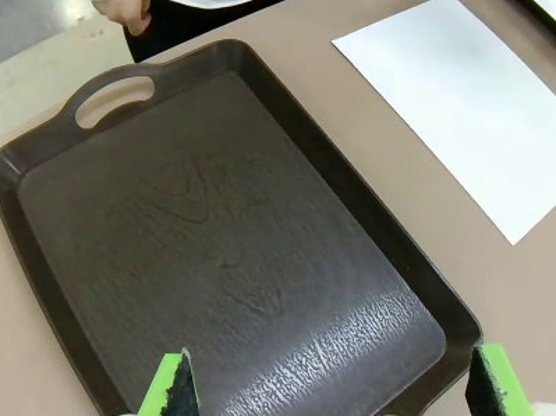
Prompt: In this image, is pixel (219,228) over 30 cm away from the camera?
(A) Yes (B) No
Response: A

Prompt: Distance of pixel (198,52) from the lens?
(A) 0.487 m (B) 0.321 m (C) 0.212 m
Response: A

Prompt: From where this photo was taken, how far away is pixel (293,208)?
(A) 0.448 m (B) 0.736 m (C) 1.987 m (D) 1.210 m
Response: A

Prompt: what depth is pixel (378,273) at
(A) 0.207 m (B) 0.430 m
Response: B

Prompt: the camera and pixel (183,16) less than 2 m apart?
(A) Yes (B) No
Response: A

